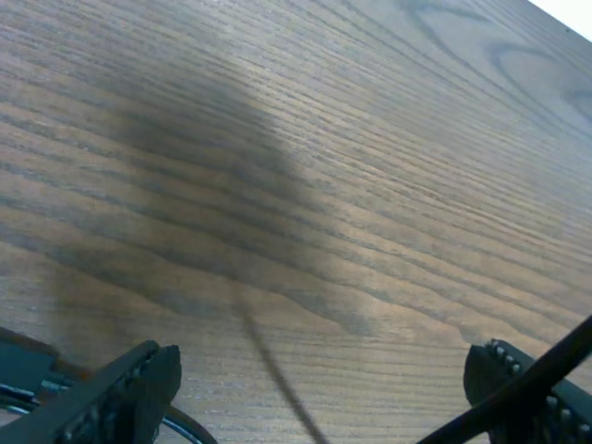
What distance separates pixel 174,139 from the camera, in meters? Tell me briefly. The camera sees pixel 174,139 at a depth of 0.196 m.
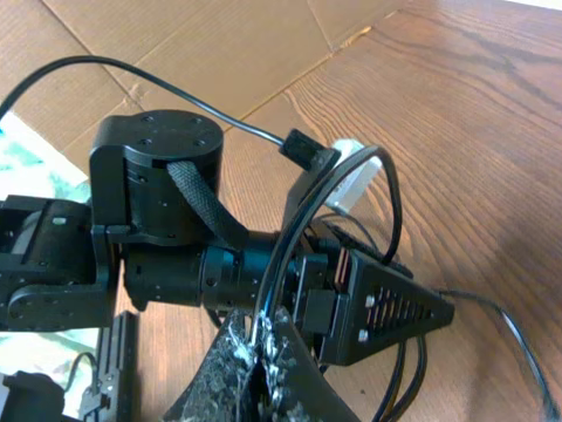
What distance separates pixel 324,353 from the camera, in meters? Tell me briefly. The camera sees pixel 324,353 at a depth of 0.221 m.
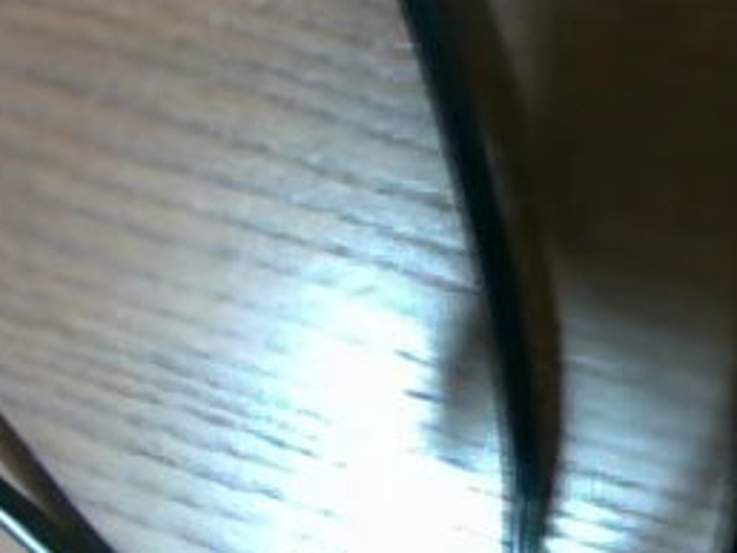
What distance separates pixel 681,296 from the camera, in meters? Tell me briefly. The camera sees pixel 681,296 at a depth of 0.105 m.
